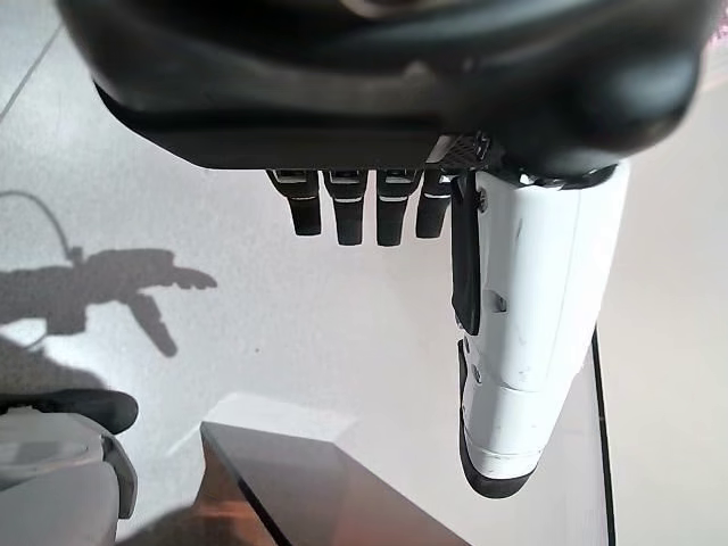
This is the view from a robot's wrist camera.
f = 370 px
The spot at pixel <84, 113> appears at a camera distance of 54.4 cm.
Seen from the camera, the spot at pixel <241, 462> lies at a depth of 44.4 cm.
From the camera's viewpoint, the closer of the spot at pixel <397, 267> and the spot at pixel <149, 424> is the spot at pixel <149, 424>.
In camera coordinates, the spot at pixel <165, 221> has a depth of 57.6 cm.
